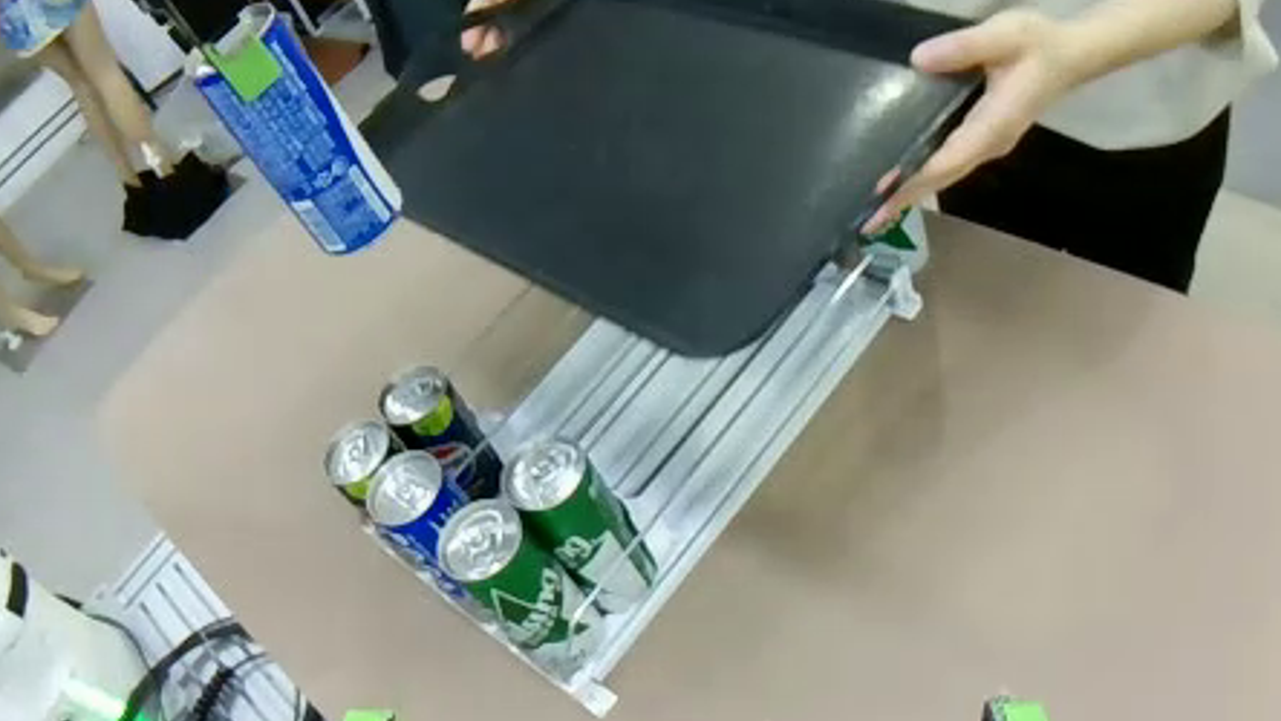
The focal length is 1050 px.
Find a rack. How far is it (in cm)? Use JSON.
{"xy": [679, 431], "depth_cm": 75.3}
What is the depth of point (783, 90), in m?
0.622
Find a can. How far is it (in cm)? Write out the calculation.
Position in the image: (558, 488)
Edge pixels: (551, 546), (616, 498)
Size in the image = √((616 - 551)² + (546 - 498)²) = 81 px
True size ≈ 4.7 cm
Depth = focal length × true size / size in the image = 1050 × 4.7 / 81 = 60.9 cm
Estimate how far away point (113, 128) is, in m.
2.667
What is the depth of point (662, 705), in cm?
62.9
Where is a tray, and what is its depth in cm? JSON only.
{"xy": [673, 142], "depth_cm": 62.7}
